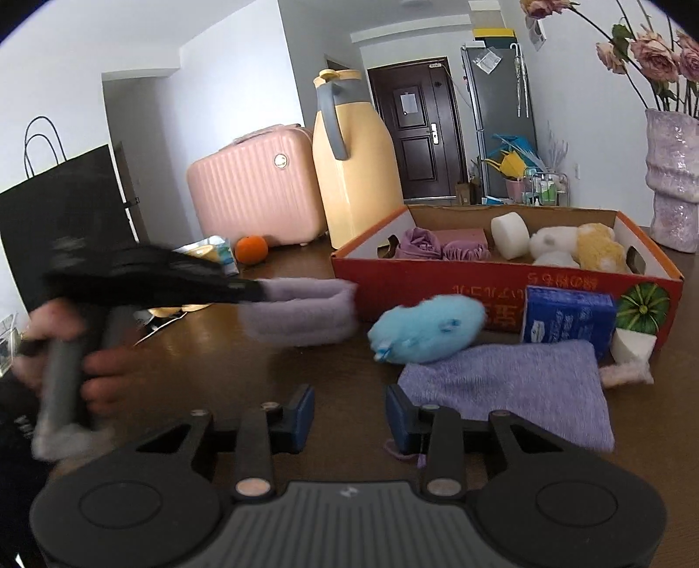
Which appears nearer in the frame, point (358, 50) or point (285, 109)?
point (285, 109)

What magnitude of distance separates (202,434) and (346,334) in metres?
0.210

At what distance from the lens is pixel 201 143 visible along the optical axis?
9.230 ft

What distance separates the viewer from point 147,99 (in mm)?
2669

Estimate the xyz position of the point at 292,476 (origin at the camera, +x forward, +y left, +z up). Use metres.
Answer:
(0.184, 0.036, -0.100)

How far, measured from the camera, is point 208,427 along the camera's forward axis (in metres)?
0.081

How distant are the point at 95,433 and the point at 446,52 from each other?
4.981 meters

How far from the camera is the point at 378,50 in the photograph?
3.460 meters

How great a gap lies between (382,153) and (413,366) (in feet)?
1.269

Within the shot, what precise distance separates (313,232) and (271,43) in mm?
2757

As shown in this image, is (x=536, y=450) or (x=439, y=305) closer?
(x=536, y=450)

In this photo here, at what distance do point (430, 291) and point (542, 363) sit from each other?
0.122 m

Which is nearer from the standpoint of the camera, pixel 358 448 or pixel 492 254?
pixel 358 448

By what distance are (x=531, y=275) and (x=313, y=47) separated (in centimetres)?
353.0

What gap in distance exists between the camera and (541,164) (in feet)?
5.755

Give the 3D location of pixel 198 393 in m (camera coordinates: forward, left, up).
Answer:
(0.274, 0.142, -0.073)

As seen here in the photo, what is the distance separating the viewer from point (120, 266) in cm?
14.5

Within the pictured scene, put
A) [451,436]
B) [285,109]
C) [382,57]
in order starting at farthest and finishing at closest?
[382,57]
[285,109]
[451,436]

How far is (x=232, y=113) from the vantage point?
254.2cm

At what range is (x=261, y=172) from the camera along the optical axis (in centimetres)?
55.5

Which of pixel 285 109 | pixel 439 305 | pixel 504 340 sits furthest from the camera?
pixel 285 109

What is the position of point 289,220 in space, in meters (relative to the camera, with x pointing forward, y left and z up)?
(0.595, 0.117, 0.182)

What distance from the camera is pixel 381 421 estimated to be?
0.212m
